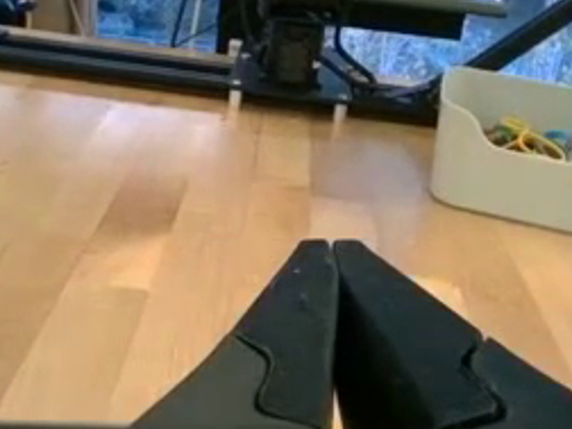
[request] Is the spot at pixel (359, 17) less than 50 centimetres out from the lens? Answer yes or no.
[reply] no
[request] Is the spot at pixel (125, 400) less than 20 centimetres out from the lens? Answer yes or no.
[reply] no
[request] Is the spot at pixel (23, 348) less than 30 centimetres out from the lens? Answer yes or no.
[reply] no
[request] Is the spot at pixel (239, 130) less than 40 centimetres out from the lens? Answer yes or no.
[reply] no
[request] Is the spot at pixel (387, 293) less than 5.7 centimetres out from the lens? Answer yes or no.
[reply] no
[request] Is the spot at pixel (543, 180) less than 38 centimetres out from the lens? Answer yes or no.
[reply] no
